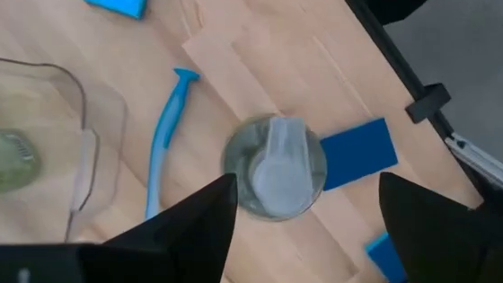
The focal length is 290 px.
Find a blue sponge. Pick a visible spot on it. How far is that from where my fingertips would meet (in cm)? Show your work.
Where the fingertips would meet: at (311, 188), depth: about 11.0 cm
Blue sponge: at (358, 148), depth: about 36.4 cm
Forward = object depth - fingertip depth = 36.4 - 11.0 = 25.4 cm
Right of the fingertips: about 8.3 cm
Down from the fingertips: about -0.5 cm
Total distance = sqrt(forward^2 + right^2 + down^2) = sqrt(25.4^2 + 8.3^2 + (-0.5)^2) = 26.7 cm
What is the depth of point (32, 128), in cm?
32.7
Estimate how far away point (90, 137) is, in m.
0.335
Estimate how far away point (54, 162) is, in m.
0.332
